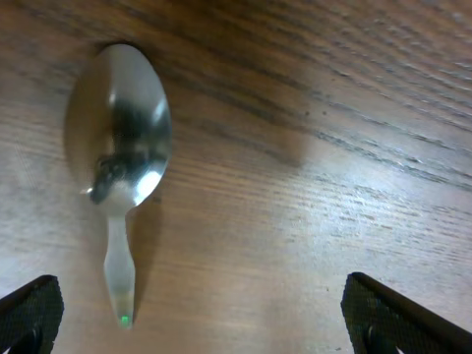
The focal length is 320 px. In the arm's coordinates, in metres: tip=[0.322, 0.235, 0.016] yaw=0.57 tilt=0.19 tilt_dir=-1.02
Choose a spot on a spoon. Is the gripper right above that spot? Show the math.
Spoon: at (119, 116)
Where the gripper would land: (202, 224)
Gap right in the image: about -0.021 m
Gap up in the image: about 0.048 m
Image right, in the arm's axes = (cos(yaw), sin(yaw)) = (cos(0.57), sin(0.57)) = (0.842, 0.540)
Image up, in the arm's axes = (-sin(yaw), cos(yaw)) = (-0.540, 0.842)
Move = gap right * image right + gap up * image up = -0.021 * (0.842, 0.540) + 0.048 * (-0.540, 0.842) = (-0.044, 0.029) m
Target = tip + move = (0.322, 0.235) + (-0.044, 0.029) = (0.278, 0.264) m
Distance to move = sqrt((-0.044)^2 + 0.029^2) = 0.053 m
Lined up (within 0.02 m)? 0.053 >= 0.02, so no
